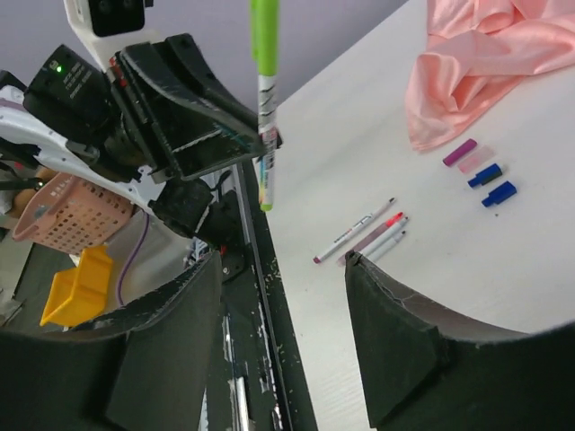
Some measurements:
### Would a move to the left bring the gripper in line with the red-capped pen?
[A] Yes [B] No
[B] No

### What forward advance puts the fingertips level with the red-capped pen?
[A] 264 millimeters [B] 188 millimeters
[B] 188 millimeters

